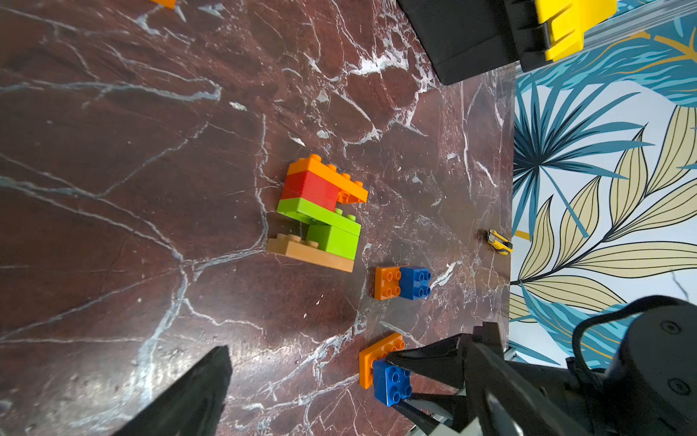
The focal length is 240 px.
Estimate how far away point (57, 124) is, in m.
0.115
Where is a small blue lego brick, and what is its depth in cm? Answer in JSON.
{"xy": [390, 380], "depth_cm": 22.9}
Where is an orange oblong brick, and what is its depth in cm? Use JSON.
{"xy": [376, 351], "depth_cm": 25.6}
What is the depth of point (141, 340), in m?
0.135
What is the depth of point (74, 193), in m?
0.119
